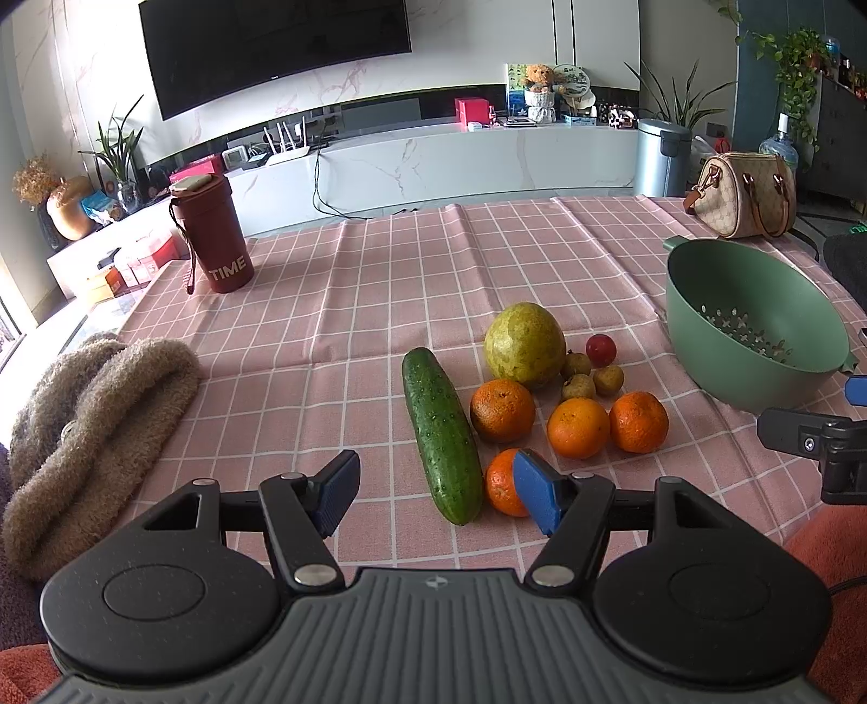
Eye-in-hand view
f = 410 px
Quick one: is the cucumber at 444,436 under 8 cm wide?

yes

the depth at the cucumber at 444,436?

about 26.1 cm

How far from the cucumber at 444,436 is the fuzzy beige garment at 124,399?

about 28.6 cm

